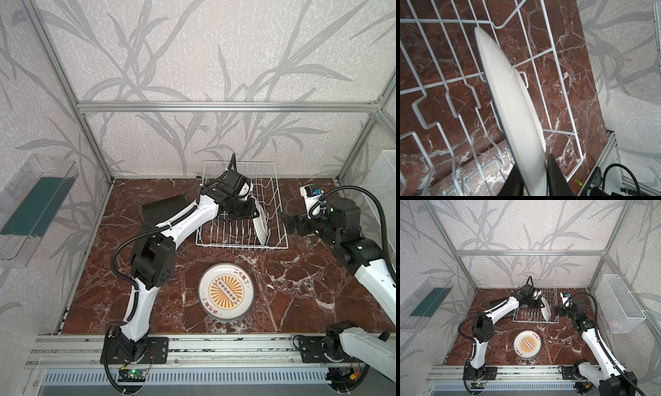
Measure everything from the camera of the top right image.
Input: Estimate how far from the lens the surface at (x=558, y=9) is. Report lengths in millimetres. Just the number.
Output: 351
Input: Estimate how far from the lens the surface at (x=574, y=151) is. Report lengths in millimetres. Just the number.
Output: 376
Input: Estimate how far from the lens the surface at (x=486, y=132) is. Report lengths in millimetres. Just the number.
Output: 221
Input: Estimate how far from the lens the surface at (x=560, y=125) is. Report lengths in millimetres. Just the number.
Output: 339
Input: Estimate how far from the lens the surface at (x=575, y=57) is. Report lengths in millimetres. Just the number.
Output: 395
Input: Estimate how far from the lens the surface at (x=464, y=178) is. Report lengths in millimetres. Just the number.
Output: 201
